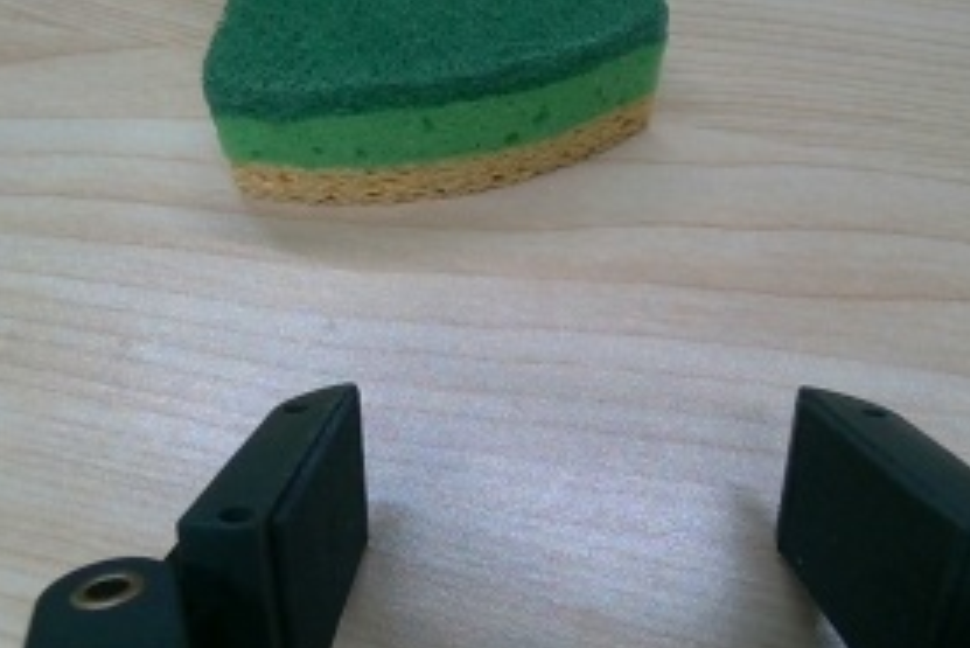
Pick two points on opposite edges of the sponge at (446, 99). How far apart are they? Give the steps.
Physical size ~ 7.7 cm
Edge pixels: (208, 99), (649, 99)
Size in pixels = 649 - 208 = 441 px
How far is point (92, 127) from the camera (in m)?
0.15
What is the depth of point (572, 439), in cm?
11.7
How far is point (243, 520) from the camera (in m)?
0.07
